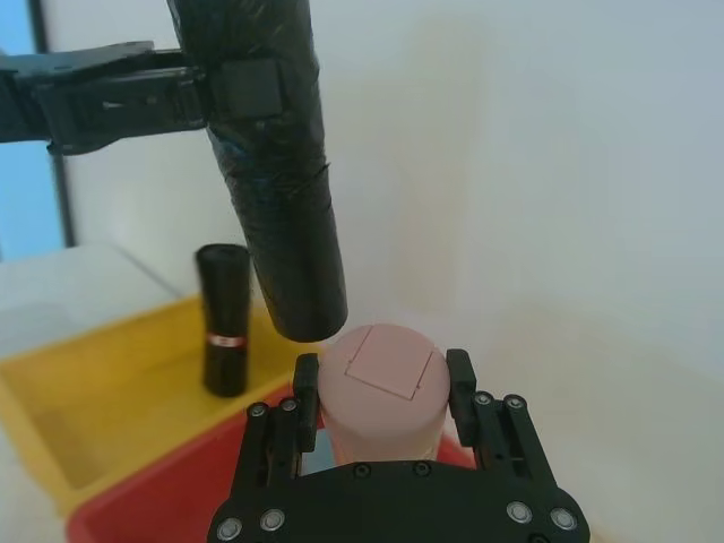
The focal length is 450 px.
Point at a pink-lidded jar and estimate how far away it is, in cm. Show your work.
Position in the image: (382, 373)
Edge pixels: (320, 397), (449, 389)
Span in pixels = sqrt((449 - 320)^2 + (397 - 389)^2) = 129 px
Physical span: about 4.6 cm
Depth = focal length * physical span / span in pixels = 450 * 4.6 / 129 = 16.0 cm
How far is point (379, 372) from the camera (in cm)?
16.2
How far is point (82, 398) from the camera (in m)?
0.422
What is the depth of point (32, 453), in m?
0.302
